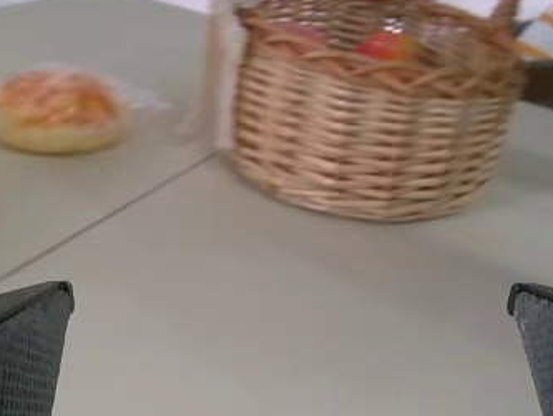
Are the camera and the spot at pixel (x=24, y=345) separated by more than 100 millimeters?
no

How far does the camera sit from the basket at (x=376, y=105)? Answer in mm. Reply in plain English.
From where the picture was taken, the basket at (x=376, y=105) is about 379 millimeters away.

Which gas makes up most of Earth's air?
Nitrogen

how far is the spot at pixel (x=420, y=22) from the basket at (x=376, y=105) in real life
Answer in mm. Reply in plain English.
Straight-line distance, the basket at (x=376, y=105) to the spot at pixel (x=420, y=22): 191 millimeters.

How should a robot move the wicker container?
Grip it firmly and keep it level so that nothing inside tips out.

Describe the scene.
A woven wicker basket with some items inside, one of them reddish, stands on a pale tabletop. To its left is a round, bread-like item with an orange and pinkish topping. The picture is blurry, and dark gripper fingers show at the lower left and right edges.

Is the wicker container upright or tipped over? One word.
Upright

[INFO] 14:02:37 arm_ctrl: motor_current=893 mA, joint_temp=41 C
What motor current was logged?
893 mA

